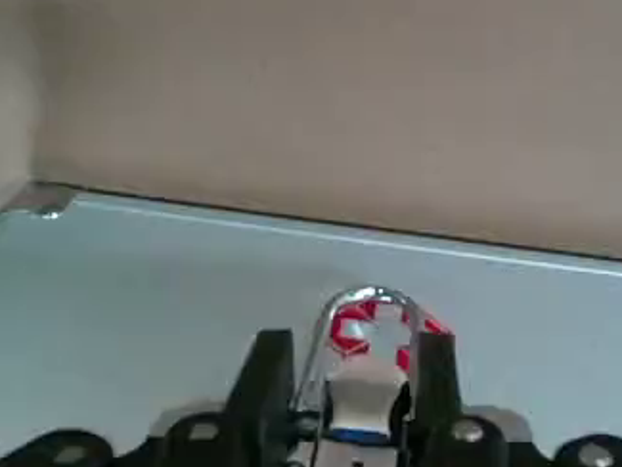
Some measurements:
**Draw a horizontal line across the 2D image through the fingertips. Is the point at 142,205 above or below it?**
Above

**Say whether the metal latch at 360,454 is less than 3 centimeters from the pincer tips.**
Yes

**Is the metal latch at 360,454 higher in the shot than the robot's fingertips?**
No

